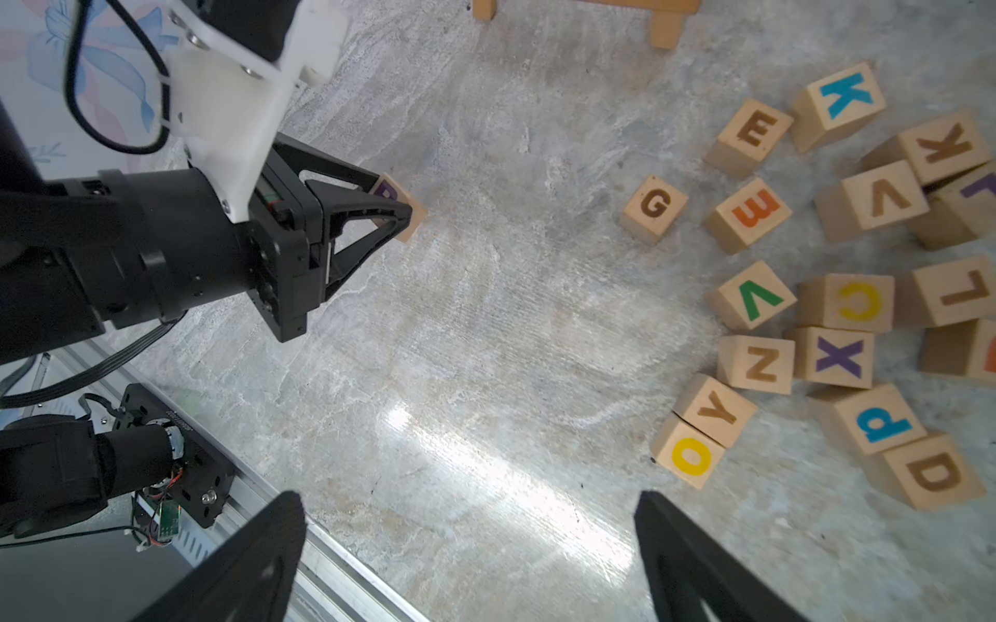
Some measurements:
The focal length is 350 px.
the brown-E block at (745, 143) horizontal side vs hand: Right.
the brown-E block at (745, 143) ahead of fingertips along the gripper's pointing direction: 0.177 m.
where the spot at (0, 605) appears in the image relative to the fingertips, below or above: Below.
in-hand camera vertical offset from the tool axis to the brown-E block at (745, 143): 0.078 m up.
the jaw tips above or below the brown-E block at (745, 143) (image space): Below.
